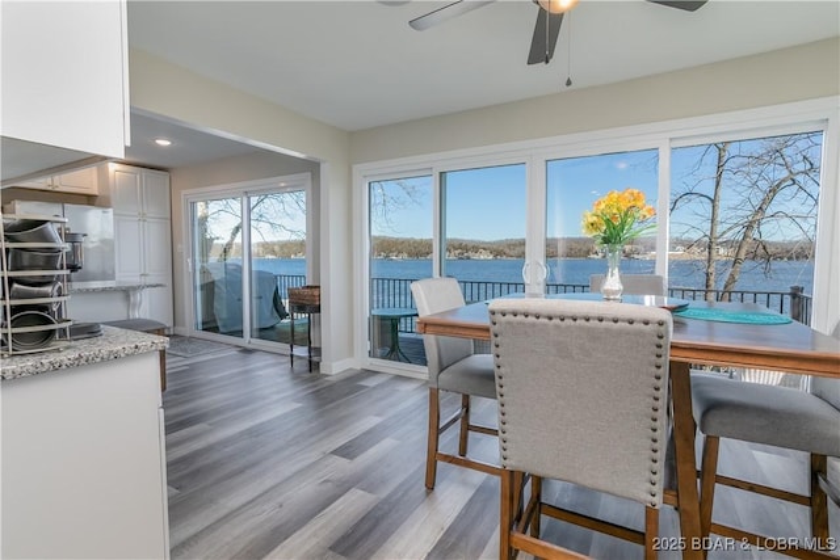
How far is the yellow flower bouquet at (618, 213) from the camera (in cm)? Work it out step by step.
Edges: (582, 215), (656, 215)
True size ≈ 32.1 cm
Size in pixels = 656 - 582 = 74 px
Focal length ≈ 390 px
Depth = focal length · true size / size in pixels = 390 · 32.1 / 74 = 169.2 cm
